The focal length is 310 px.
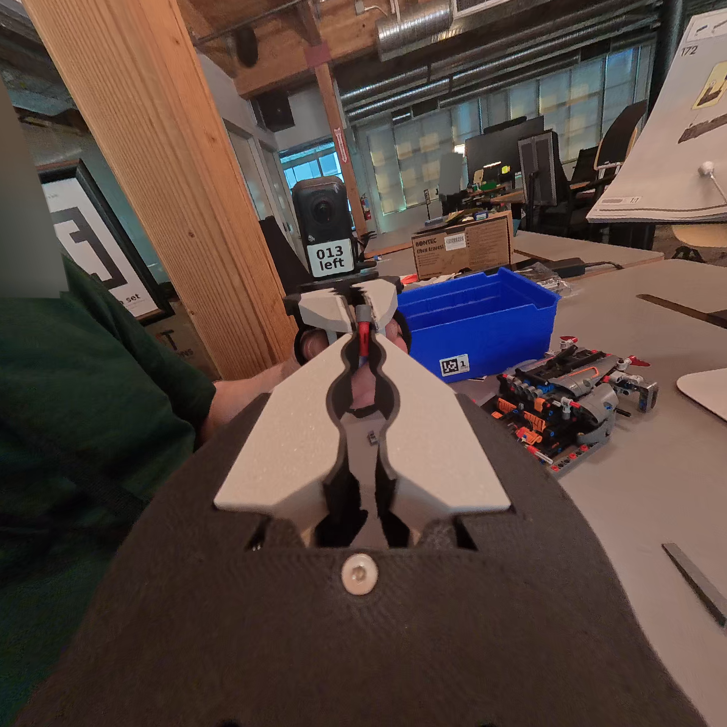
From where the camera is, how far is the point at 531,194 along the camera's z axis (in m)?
1.537

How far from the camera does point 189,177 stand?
55.9cm

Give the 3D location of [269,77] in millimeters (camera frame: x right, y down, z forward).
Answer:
(-1302, -3938, 4205)

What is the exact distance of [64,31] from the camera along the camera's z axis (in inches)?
18.83

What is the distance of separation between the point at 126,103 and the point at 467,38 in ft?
19.626

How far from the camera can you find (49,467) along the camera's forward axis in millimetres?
189

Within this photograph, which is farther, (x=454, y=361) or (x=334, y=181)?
(x=454, y=361)

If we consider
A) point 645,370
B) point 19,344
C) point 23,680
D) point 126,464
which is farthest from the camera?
point 645,370

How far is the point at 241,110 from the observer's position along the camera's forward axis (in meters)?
4.298

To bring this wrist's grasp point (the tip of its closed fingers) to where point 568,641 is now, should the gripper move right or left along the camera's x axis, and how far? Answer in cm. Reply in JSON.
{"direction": "right", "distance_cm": 2.8}

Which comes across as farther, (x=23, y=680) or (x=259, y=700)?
(x=23, y=680)

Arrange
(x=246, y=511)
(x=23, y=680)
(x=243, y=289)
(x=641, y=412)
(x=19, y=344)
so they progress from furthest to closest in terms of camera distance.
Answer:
1. (x=243, y=289)
2. (x=641, y=412)
3. (x=19, y=344)
4. (x=23, y=680)
5. (x=246, y=511)

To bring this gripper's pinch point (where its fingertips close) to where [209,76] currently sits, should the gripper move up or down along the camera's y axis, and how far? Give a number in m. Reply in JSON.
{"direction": "up", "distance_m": 3.366}

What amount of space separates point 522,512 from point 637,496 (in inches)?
11.10

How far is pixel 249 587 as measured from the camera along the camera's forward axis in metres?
0.048

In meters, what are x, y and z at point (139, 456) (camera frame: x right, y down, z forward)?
(-0.180, 0.075, 0.245)

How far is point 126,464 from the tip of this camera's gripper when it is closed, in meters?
0.220

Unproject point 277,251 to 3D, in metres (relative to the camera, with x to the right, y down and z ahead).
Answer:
(-0.386, -0.503, 1.367)

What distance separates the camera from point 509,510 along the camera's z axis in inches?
2.49

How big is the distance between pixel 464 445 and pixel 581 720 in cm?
4.7

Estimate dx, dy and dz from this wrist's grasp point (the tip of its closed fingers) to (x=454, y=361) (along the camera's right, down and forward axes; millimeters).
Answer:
(131, 11, 289)

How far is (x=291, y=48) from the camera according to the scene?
4054 mm

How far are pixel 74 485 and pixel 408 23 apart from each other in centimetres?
512.5

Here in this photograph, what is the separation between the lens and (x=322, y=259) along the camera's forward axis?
0.911ft

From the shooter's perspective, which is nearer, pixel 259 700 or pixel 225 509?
pixel 259 700

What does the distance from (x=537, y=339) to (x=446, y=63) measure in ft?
20.662

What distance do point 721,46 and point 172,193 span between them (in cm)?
76.1
